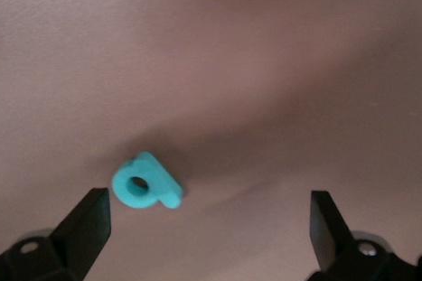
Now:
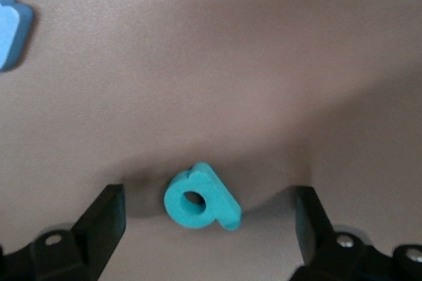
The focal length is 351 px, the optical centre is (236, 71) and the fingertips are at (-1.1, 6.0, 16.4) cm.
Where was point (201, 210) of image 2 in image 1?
[146, 192]
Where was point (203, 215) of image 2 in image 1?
[147, 196]
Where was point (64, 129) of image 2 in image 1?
[20, 128]
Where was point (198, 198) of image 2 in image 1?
[142, 182]
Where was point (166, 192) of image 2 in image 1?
[113, 178]
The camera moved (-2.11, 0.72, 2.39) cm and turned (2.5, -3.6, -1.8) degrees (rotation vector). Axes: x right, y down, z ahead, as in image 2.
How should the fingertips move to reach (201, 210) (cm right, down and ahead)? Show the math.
Match in image 1: (146, 192)
Lens distortion: small
Corrected for the turn = (146, 192) rotated by (-2.5, 3.6, 1.8) degrees = (164, 205)
Shift in x = 164 - 201 = -37 px
Pixels from centre = 164 - 236 = -72 px
Depth = (focal length * move right - pixels from centre * move ahead) / shift = (351 * (-2.11) - (-72) * 2.39) / (-37) = (-740.61 - (-172.08)) / (-37) = -568.53 / (-37) = 15.4 cm
Right of the camera = (x - centre x) * depth / focal length = (201 - 236) * 15.4 / 351 = -1.5 cm
Down from the camera = (y - centre y) * depth / focal length = (210 - 71) * 15.4 / 351 = 6.1 cm
Offset = (right, down, depth) - fingertips = (-1.5, 6.1, 15.4) - (-1.1, 6.0, 16.4) = (-0.4, 0.1, -1.0) cm
Would closing now pinch that exact spot? yes
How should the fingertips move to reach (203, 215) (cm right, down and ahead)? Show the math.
Match in image 1: (147, 196)
Lens distortion: small
Corrected for the turn = (147, 196) rotated by (-2.5, 3.6, 1.8) degrees = (165, 209)
Shift in x = 165 - 203 = -38 px
Pixels from centre = 165 - 236 = -71 px
Depth = (focal length * move right - pixels from centre * move ahead) / shift = (351 * (-2.11) - (-71) * 2.39) / (-38) = (-740.61 - (-169.69)) / (-38) = -570.92 / (-38) = 15.0 cm
Right of the camera = (x - centre x) * depth / focal length = (203 - 236) * 15.0 / 351 = -1.4 cm
Down from the camera = (y - centre y) * depth / focal length = (215 - 71) * 15.0 / 351 = 6.2 cm
Offset = (right, down, depth) - fingertips = (-1.4, 6.2, 15.0) - (-1.1, 6.0, 16.4) = (-0.3, 0.2, -1.4) cm
Would closing now pinch that exact spot? yes
